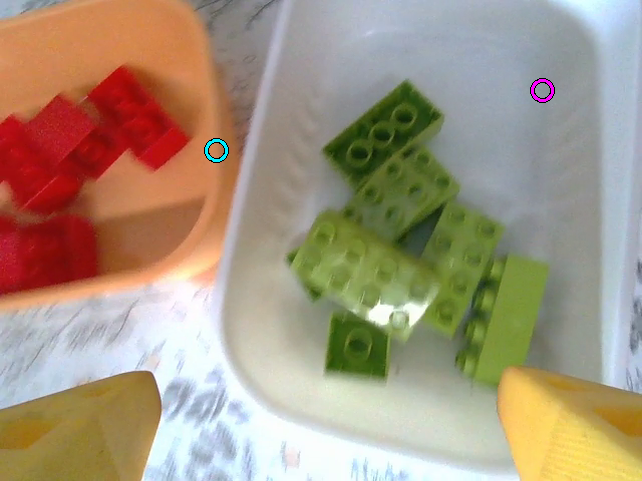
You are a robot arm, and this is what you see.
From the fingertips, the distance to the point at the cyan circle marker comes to 0.130 m.
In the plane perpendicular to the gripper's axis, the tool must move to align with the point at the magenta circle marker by 0.128 m to the right and 0.055 m up.
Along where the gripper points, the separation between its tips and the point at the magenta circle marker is 0.172 m.
